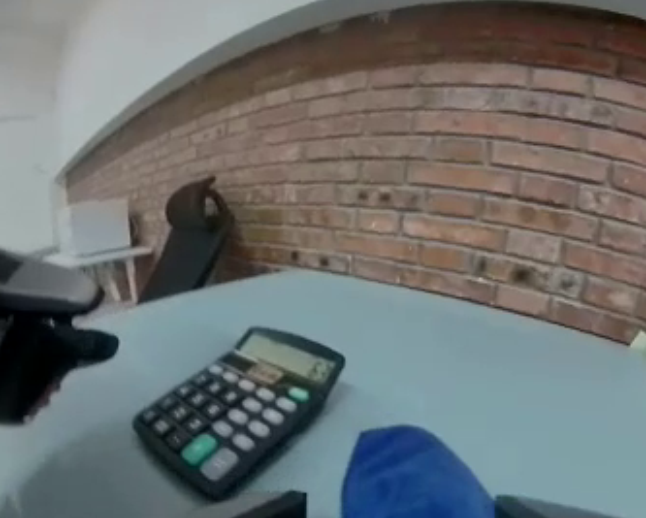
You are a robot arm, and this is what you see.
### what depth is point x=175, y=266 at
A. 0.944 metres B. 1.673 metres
A. 0.944 metres

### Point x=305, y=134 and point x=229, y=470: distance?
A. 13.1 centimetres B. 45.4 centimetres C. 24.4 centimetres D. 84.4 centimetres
D. 84.4 centimetres

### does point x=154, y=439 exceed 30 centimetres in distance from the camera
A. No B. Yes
A. No

